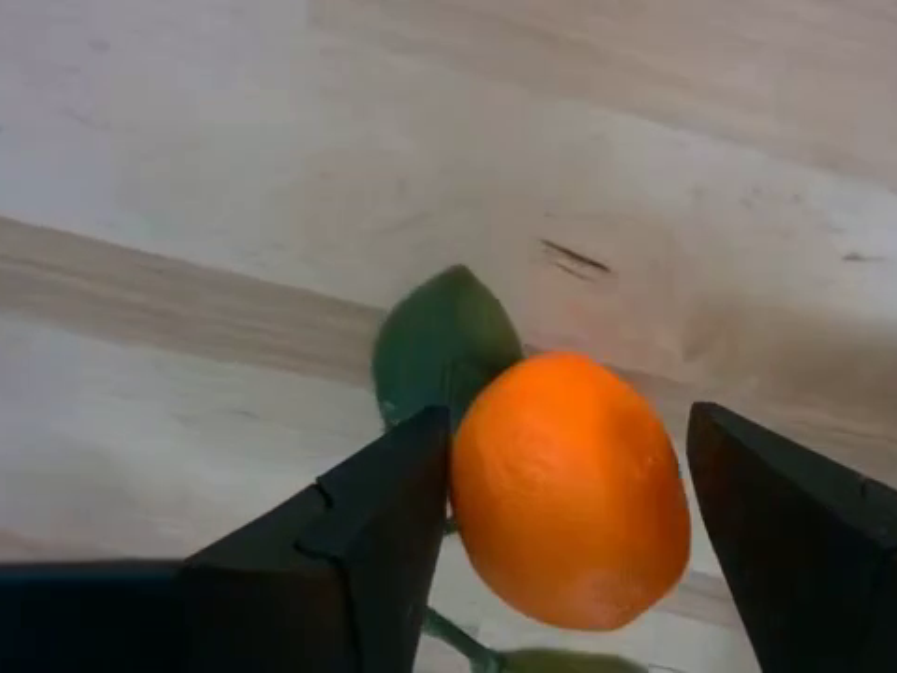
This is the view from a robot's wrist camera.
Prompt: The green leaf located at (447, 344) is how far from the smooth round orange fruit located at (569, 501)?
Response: 39 millimetres.

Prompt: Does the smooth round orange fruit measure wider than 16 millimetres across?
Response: Yes.

